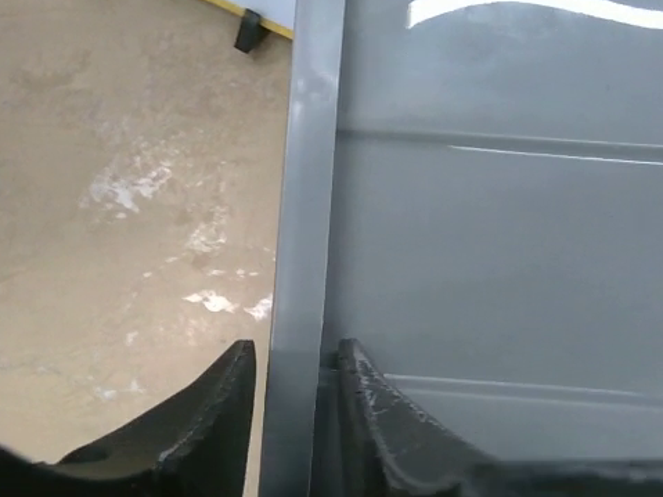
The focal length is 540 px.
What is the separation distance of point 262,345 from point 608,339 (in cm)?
31.0

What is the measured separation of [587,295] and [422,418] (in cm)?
9.0

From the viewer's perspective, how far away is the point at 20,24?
450mm

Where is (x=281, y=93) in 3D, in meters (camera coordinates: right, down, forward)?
(-0.041, -0.127, 0.445)

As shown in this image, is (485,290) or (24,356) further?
(24,356)

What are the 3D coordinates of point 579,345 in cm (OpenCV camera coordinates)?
(7.1, 2.8, 15.3)

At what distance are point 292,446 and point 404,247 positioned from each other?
0.063 metres

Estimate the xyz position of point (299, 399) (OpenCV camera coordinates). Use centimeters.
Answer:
(-0.8, 4.0, 14.1)

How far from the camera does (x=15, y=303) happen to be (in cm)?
43.0

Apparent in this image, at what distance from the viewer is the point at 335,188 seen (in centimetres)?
15.9

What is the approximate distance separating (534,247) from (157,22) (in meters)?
0.404

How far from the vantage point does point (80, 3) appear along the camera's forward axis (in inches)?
17.77

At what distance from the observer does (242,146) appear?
44.1 cm

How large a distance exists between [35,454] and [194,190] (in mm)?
246

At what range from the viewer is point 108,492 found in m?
0.044

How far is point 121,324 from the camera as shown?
42.8cm

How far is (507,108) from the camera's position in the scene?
0.160 m

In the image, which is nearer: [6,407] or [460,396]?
[460,396]

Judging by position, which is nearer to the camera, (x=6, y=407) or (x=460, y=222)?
(x=460, y=222)

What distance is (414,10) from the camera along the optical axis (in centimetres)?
16.4

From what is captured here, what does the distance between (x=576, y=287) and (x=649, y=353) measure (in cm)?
2.8
